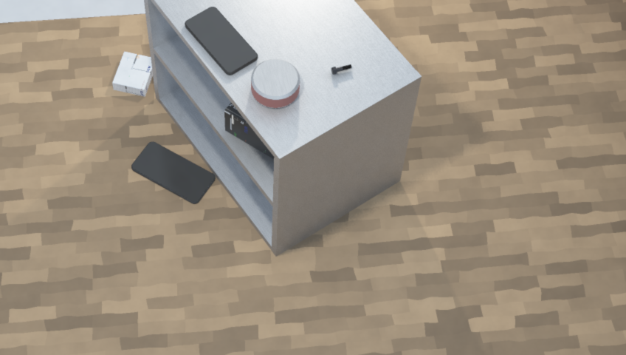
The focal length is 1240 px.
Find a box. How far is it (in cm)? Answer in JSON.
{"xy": [133, 74], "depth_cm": 259.9}
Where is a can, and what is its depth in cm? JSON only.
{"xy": [275, 83], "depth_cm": 214.3}
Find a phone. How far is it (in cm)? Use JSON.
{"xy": [173, 172], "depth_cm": 250.6}
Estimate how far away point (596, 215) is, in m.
2.507
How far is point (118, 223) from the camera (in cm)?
245.3
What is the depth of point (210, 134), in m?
2.545
